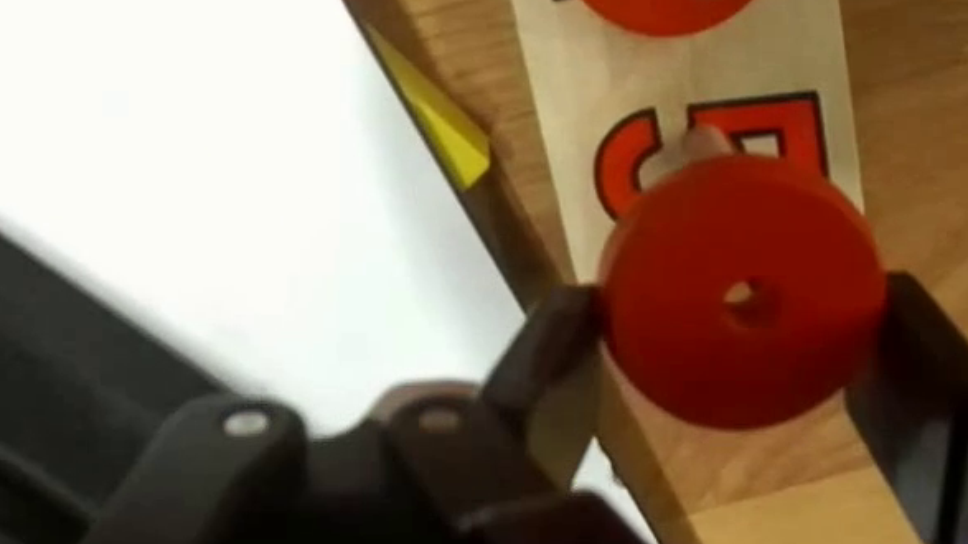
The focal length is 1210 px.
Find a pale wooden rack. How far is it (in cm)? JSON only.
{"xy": [599, 58], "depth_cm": 20.5}
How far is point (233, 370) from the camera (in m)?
0.215
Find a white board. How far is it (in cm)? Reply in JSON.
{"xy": [136, 119], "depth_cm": 19.5}
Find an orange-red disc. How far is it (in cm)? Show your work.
Position in the image: (704, 365)
Opposite edges: (600, 280), (884, 306)
Apparent size = √((884 − 600)² + (306 − 280)²) = 285 px
Actual size ≈ 3.6 cm
Depth = focal length × actual size ÷ apparent size = 1210 × 3.6 ÷ 285 = 15.3 cm
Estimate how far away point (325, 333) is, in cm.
21.2
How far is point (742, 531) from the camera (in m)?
0.263
